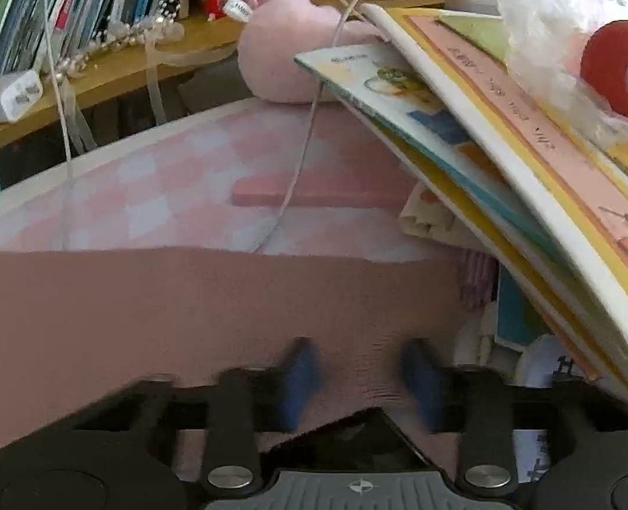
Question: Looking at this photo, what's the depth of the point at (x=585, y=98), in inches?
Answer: Looks like 5.3in.

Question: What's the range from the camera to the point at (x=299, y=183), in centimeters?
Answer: Somewhere near 23.6cm.

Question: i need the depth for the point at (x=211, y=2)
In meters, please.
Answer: Estimated at 0.323m.

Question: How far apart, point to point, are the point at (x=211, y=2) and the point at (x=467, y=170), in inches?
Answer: It's about 11.7in.

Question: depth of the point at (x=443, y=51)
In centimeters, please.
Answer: Depth: 18.7cm.

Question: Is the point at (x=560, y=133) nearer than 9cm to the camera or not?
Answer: no

